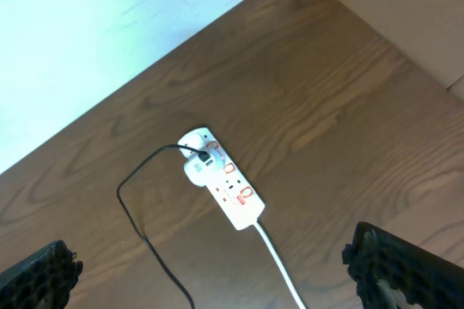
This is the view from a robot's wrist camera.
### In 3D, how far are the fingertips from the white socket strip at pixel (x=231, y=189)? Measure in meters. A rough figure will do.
0.41 m

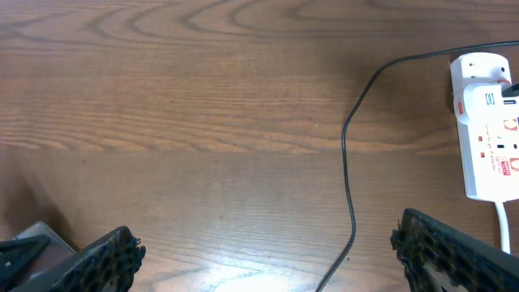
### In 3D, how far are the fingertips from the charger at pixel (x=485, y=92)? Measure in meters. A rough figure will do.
0.38 m

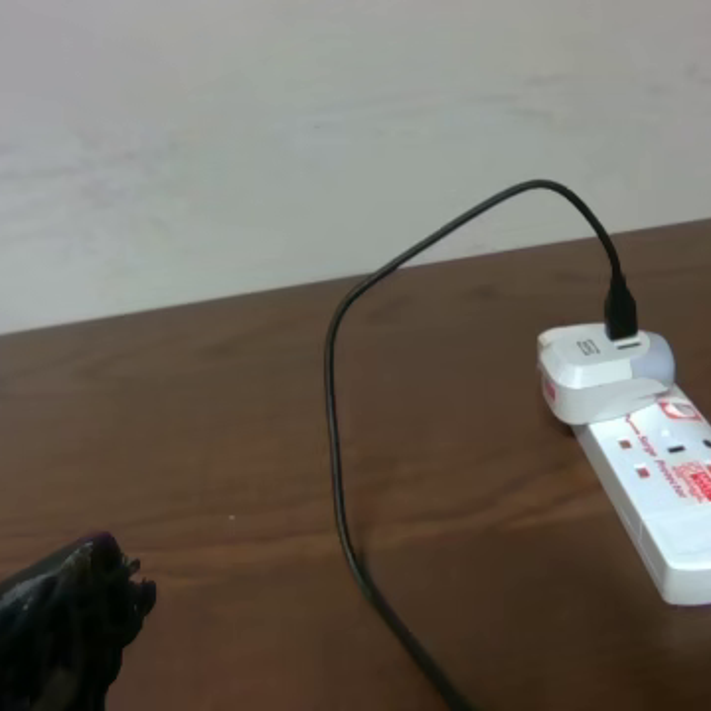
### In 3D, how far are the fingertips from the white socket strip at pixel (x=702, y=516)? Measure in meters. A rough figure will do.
0.22 m

